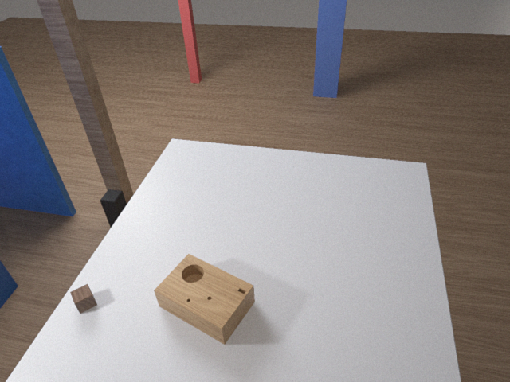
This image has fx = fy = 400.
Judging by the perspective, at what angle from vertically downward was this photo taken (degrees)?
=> 49 degrees
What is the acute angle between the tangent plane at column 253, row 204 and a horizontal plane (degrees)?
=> 0 degrees
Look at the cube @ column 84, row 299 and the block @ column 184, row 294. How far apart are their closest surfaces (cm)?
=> 14 cm
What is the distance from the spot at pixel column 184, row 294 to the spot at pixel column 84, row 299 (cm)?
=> 22 cm
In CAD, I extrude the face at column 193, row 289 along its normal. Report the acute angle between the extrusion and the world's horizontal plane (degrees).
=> 90 degrees
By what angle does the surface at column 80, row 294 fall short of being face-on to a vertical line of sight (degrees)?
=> 0 degrees
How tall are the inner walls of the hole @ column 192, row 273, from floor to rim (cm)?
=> 3 cm
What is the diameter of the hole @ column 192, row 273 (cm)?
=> 5 cm
